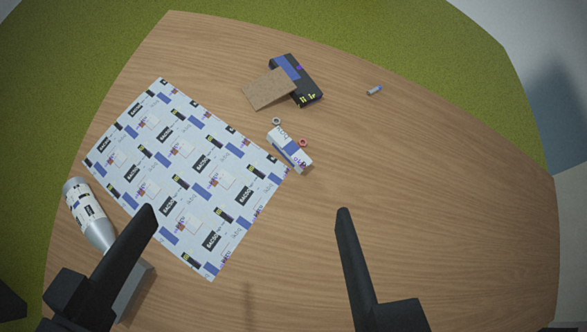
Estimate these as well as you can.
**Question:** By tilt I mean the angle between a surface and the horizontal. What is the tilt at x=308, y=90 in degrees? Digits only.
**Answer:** 0

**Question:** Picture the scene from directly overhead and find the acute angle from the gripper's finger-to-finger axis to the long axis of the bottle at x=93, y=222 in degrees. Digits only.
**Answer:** 43

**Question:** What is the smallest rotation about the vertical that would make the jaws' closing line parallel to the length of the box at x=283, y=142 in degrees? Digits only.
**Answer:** 46

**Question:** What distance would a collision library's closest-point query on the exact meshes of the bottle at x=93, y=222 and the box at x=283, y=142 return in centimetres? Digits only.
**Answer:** 28

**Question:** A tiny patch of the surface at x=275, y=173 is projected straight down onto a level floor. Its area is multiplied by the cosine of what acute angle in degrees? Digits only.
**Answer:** 0

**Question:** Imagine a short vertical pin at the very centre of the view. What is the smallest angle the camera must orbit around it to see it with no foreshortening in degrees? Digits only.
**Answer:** 67

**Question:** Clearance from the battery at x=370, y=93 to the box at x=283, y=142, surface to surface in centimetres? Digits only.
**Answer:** 21

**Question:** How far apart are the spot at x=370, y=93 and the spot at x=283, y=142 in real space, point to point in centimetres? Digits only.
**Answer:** 23

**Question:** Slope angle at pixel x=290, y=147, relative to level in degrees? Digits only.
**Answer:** 0

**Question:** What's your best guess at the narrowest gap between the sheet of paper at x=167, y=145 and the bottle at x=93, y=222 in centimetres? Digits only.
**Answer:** 2

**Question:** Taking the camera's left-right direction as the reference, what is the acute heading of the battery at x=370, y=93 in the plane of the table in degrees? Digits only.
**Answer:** 36

